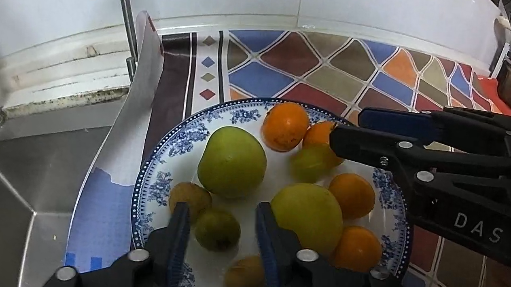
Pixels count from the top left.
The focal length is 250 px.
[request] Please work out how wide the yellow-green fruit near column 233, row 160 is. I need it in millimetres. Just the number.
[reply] 44
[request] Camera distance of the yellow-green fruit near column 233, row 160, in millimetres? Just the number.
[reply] 155
